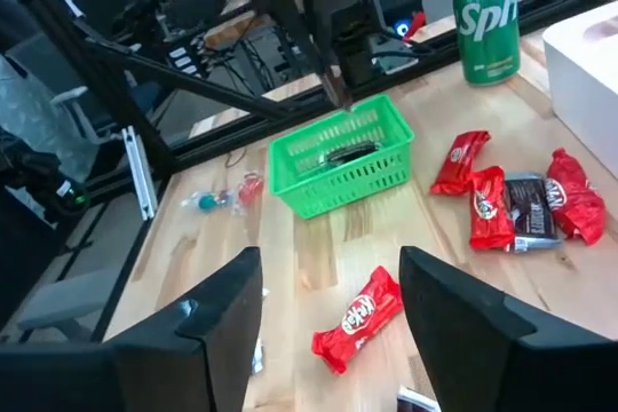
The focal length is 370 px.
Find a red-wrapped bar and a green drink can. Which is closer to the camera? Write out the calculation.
Red-wrapped bar: at (358, 321), depth ≈ 27.5 cm
Green drink can: at (490, 41), depth ≈ 41.8 cm
Depths: 27.5 < 41.8
Answer: red-wrapped bar
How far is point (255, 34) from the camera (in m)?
1.508
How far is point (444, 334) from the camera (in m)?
0.081
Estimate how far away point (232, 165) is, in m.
0.584
